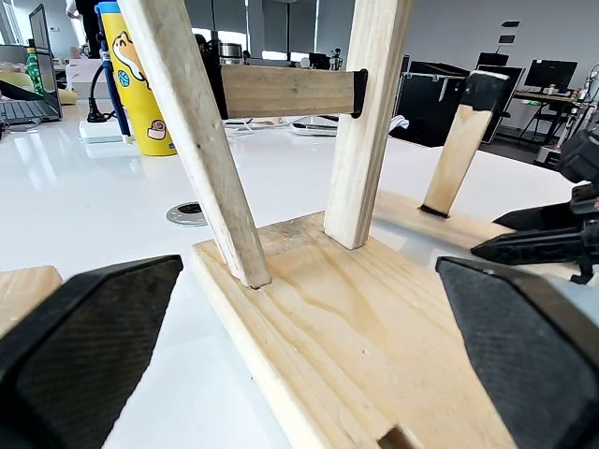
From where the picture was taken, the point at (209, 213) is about 156 mm away.
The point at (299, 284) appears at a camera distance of 180 mm.
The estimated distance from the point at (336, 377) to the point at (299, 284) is 65 mm.
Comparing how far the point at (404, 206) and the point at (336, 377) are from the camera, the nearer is the point at (336, 377).
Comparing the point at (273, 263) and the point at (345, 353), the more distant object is the point at (273, 263).
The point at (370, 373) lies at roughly 130 mm from the camera.
